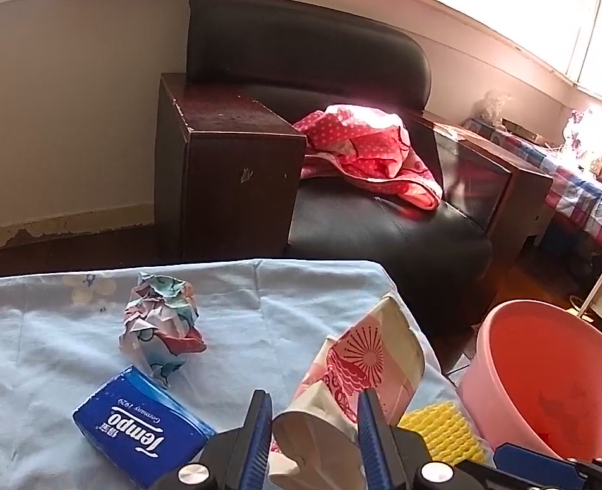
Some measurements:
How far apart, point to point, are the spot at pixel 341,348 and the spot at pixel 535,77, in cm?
about 217 cm
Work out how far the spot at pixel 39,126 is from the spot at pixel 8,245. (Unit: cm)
about 44 cm
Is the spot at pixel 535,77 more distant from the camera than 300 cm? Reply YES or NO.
NO
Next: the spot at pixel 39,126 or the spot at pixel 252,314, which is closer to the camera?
the spot at pixel 252,314
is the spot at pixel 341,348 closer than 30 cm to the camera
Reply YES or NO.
YES
